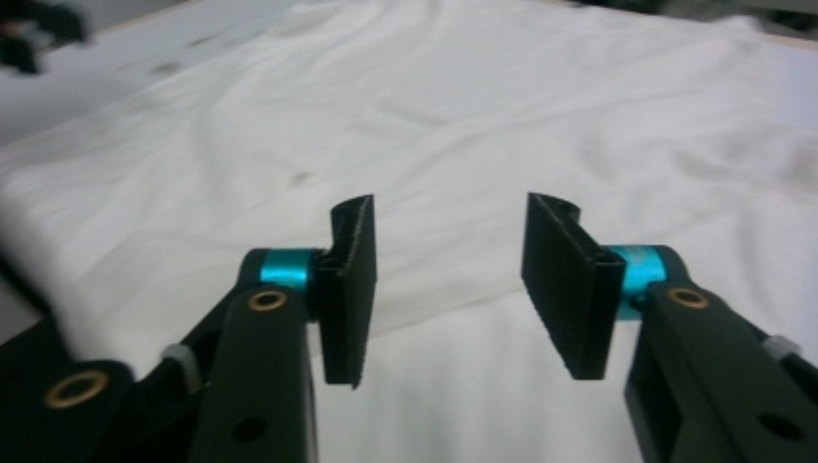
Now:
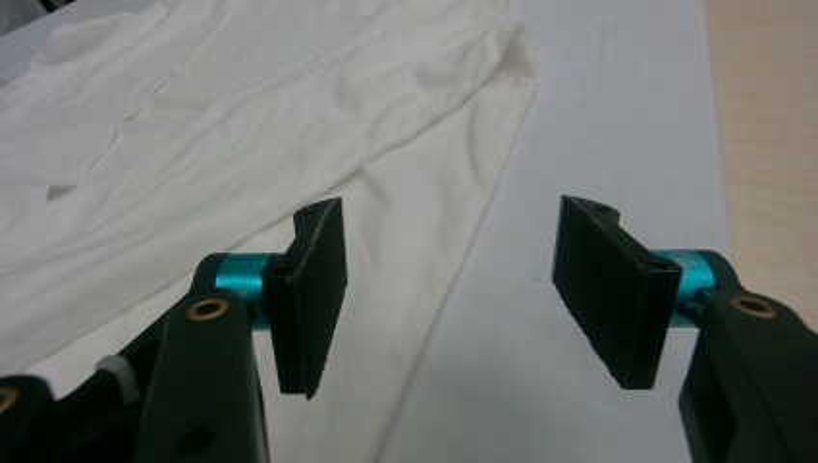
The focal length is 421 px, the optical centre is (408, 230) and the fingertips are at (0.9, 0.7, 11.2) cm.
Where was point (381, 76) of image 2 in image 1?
[632, 146]
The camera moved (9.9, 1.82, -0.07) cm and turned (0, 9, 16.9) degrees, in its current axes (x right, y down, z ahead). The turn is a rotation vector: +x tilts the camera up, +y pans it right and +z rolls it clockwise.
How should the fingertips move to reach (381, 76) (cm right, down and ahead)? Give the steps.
Match in image 1: (632, 146)
Lens distortion: small
With the camera's turn undone = (632, 146) rotated by (0, -9, -16.9) degrees = (523, 103)
Parallax in x = 523 − 381 = 142 px
Pixels from centre = 523 − 408 = 115 px
Depth = (focal length × move right − pixels from centre × move ahead) / parallax = (421 × 9.9 − 115 × (-0.07)) / 142 = (4167.9 − (-8.05)) / 142 = 4175.95 / 142 = 29.4 cm
Right of the camera = (x − centre x) × depth / focal length = (381 − 408) × 29.4 / 421 = -1.9 cm
Down from the camera = (y − centre y) × depth / focal length = (76 − 230) × 29.4 / 421 = -10.8 cm
Offset = (right, down, depth) − fingertips = (-1.9, -10.8, 29.4) − (0.9, 0.7, 11.2) = (-2.8, -11.5, 18.2) cm
Between the fingers? no
